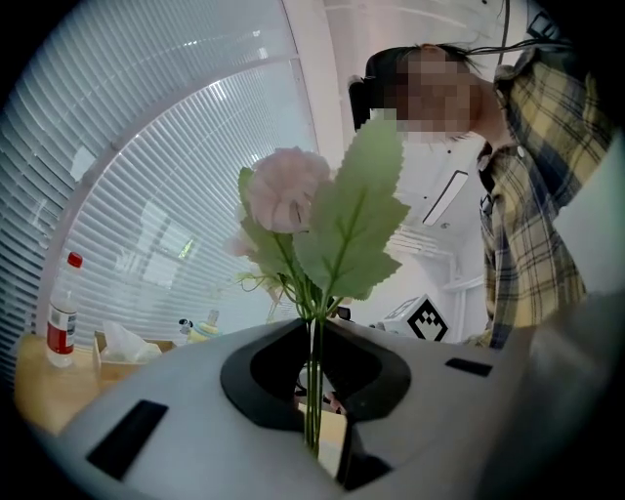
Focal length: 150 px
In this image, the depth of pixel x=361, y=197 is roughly 3.2 in.
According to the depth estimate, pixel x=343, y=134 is 48.4 in from the camera.
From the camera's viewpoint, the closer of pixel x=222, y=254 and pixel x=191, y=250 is pixel x=191, y=250.
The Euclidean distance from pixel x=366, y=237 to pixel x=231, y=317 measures 30.5 in.
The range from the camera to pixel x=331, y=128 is 45.9 in.
